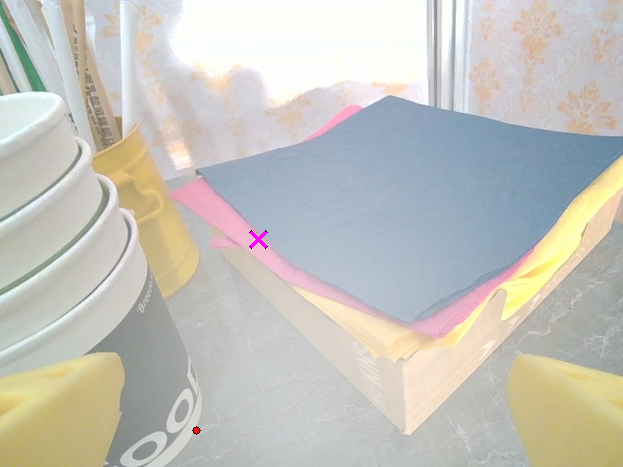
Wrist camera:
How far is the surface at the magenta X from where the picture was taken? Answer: ~20.5 centimeters
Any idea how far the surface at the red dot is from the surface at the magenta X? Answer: ~10.3 centimeters
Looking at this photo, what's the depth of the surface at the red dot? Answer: ~19.4 centimeters
